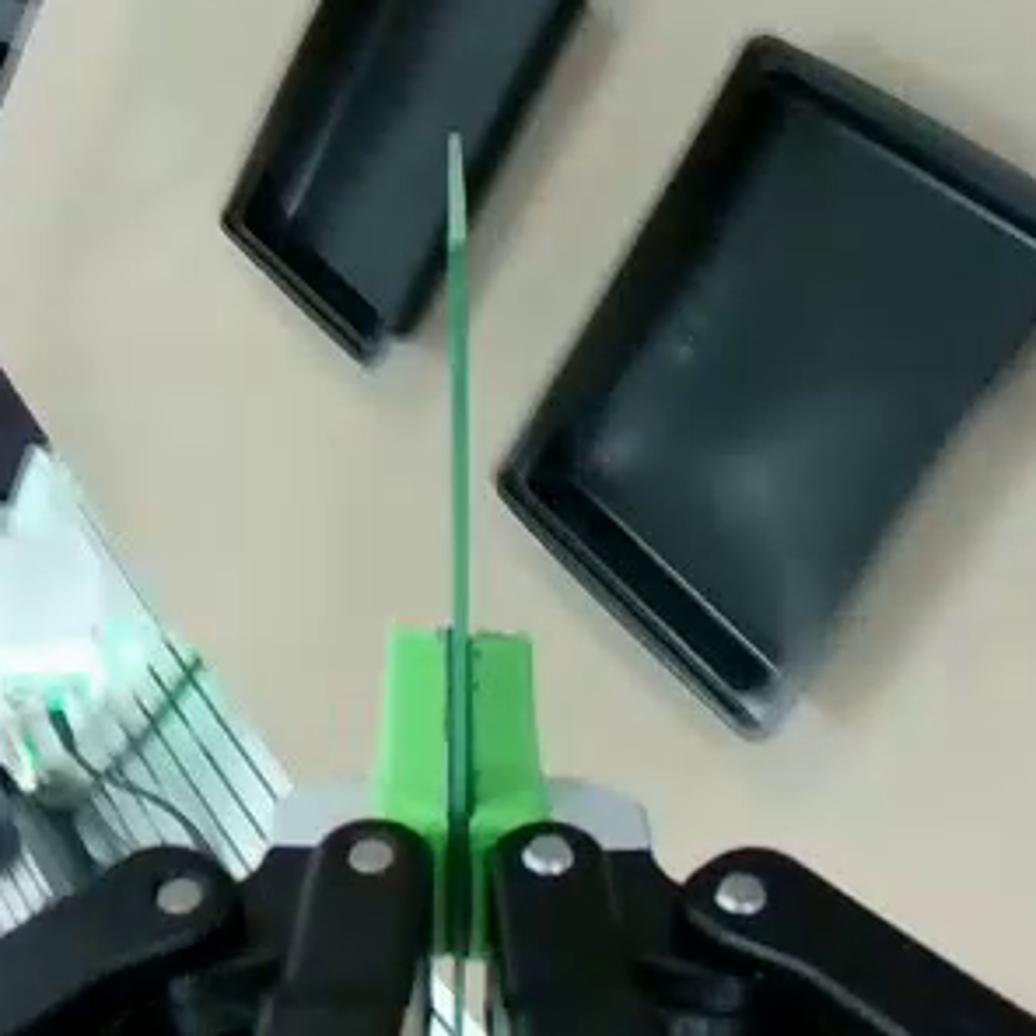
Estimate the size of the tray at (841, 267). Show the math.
Real size ≈ 18.9 cm
Opposite edges: (623, 617), (931, 124)
Apparent size = sqrt((931 - 623)^2 + (617 - 124)^2) = 581 px
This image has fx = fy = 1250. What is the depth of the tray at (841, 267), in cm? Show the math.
Depth = focal length * real size / apparent size = 1250 * 18.9 / 581 = 40.7 cm
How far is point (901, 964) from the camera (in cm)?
8.8
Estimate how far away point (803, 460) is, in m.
0.405
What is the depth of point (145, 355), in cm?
68.8
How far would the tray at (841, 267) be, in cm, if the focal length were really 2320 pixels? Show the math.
Depth = focal length * real size / apparent size = 2320 * 18.9 / 581 = 75.5 cm
